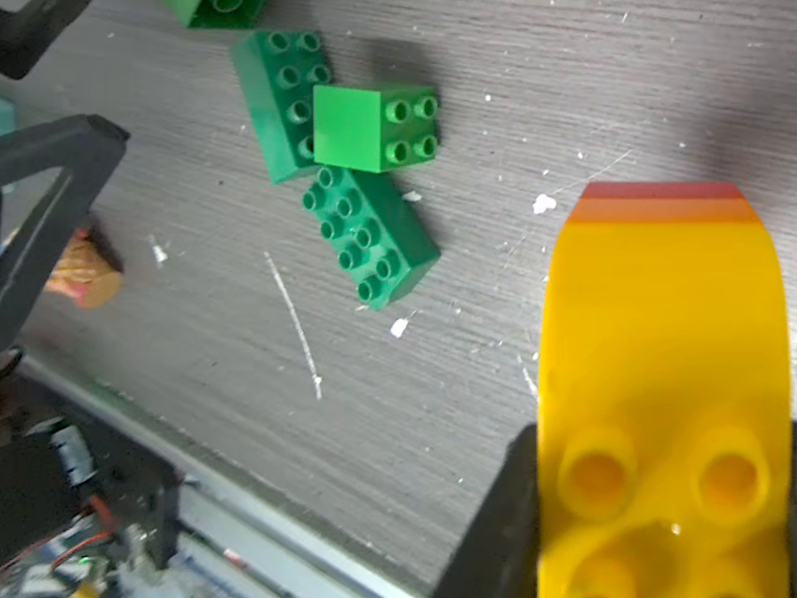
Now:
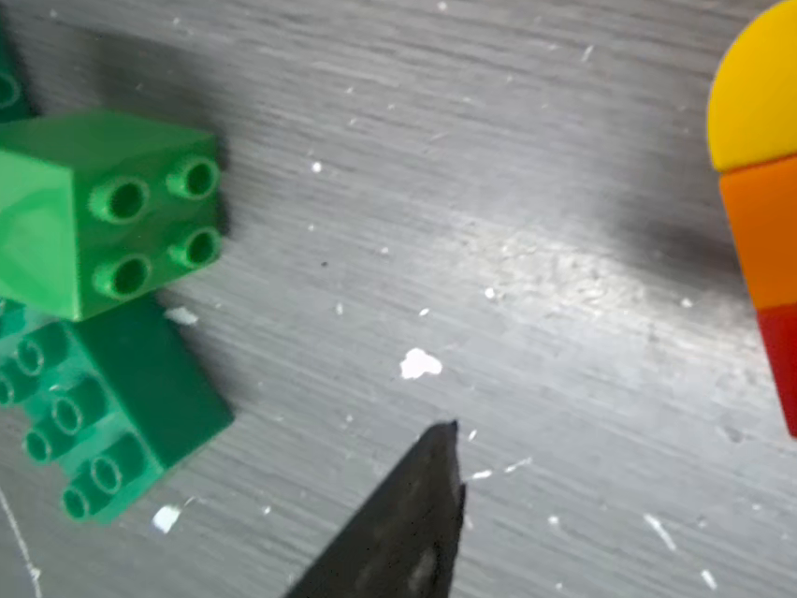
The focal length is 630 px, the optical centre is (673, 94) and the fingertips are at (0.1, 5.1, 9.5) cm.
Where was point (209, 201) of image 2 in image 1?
[432, 122]
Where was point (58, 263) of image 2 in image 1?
[370, 141]
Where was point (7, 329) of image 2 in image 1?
[331, 197]
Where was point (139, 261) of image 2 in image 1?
[404, 145]
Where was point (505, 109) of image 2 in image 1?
[585, 52]
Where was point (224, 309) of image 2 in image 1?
[436, 188]
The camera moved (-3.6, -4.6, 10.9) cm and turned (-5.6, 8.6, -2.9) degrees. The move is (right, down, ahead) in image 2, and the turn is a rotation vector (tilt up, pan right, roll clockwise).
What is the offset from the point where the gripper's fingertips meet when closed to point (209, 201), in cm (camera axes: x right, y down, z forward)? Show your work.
Match in image 1: (432, 122)
Lens distortion: small
Without the rotation = (432, 122) rotated by (5.6, -8.6, 2.9) degrees = (316, 44)
Parallax in y = 44 - 201 = -157 px
Pixels from centre = 44 - 94 = -50 px
Depth = (focal length × move down - pixels from centre × move ahead) / parallax = (630 × (-4.6) - (-50) × 10.9) / (-157) = (-2898 - (-545)) / (-157) = -2353 / (-157) = 15.0 cm
Right of the camera ≈ -11.0 cm
Down from the camera ≈ 2.4 cm
Offset = (right, down, depth) - fingertips = (-11.0, 2.4, 15.0) - (0.1, 5.1, 9.5) = (-11.1, -2.7, 5.5) cm
Would closing now pinch that exact spot? no
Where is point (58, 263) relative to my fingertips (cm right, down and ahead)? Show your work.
Match in image 1: (370, 141)
Lens distortion: small
Without the rotation = (370, 141) rotated by (5.6, -8.6, 2.9) degrees = (243, 61)
Parallax in y = 61 - 263 = -202 px
Pixels from centre = 61 - 94 = -33 px
Depth = (focal length × move down - pixels from centre × move ahead) / parallax = (630 × (-4.6) - (-33) × 10.9) / (-202) = (-2898 - (-359.7)) / (-202) = -2538.3 / (-202) = 12.6 cm
Right of the camera ≈ -12.3 cm
Down from the camera ≈ 3.2 cm
Offset = (right, down, depth) - fingertips = (-12.3, 3.2, 12.6) - (0.1, 5.1, 9.5) = (-12.4, -1.9, 3.1) cm
Would closing now pinch that exact spot? no
